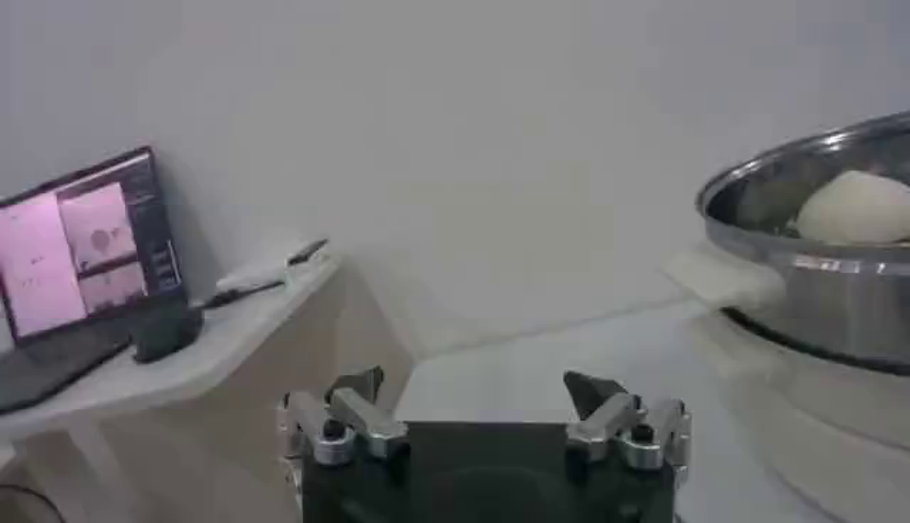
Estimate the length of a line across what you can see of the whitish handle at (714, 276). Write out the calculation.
True size ≈ 7.7 cm
Opposite edges: (672, 259), (773, 300)
Size in the image = √((773 - 672)² + (300 - 259)²) = 109 px
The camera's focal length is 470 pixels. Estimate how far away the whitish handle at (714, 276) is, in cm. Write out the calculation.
Depth = focal length · true size / size in the image = 470 · 7.7 / 109 = 33.2 cm
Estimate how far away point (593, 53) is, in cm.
59.6
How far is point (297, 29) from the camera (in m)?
0.639
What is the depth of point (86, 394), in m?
0.475
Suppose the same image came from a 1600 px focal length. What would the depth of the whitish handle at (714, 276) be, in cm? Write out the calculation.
Depth = focal length · true size / size in the image = 1600 · 7.7 / 109 = 113.0 cm
